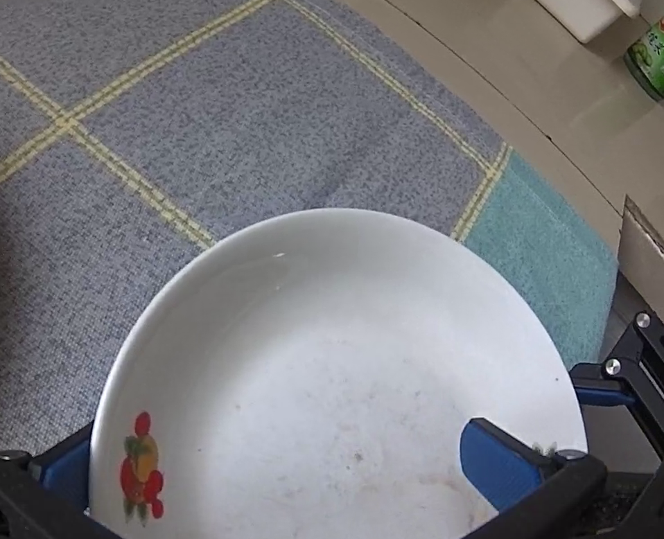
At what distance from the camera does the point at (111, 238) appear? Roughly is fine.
Maybe 18 cm.
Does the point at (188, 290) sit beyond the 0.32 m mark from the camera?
nope
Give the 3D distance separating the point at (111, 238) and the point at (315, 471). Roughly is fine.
11 cm or so.
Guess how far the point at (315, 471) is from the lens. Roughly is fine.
The point at (315, 471) sits about 16 cm away.
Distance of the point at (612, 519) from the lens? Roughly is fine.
That's 8 cm.
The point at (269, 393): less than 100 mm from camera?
nope
